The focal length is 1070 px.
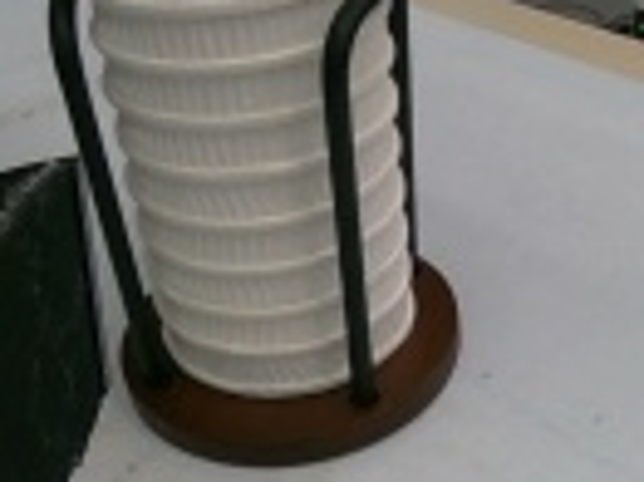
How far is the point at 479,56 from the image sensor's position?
0.531 meters

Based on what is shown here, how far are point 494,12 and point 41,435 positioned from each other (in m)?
0.532

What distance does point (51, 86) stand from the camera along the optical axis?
1.809ft

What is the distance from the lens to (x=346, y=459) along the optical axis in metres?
0.301

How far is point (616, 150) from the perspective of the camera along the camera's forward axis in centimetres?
43.6

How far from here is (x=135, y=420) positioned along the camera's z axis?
1.072ft

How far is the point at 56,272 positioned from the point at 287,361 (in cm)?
20.7

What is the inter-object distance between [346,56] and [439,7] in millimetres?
375

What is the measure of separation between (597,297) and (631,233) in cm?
4.4

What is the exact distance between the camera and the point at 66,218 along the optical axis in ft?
0.330

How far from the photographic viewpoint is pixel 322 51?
248 millimetres

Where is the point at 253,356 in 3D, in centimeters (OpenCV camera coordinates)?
(-1.8, 3.2, 30.0)

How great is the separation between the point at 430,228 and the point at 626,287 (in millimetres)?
80

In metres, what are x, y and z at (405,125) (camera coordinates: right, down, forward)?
(0.026, -0.034, 0.320)

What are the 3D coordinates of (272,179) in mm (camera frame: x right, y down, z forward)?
(-12, -15, 272)

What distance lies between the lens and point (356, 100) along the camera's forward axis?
0.885 ft

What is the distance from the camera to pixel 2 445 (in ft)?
0.284
